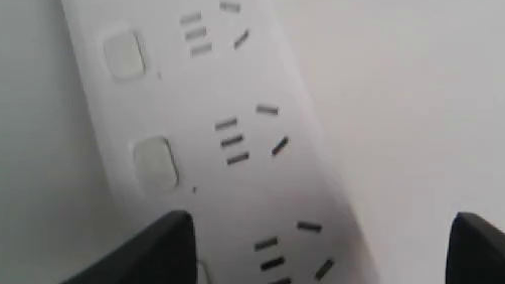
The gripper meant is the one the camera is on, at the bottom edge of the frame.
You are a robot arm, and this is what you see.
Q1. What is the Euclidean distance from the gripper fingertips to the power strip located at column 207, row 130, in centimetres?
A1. 6.6

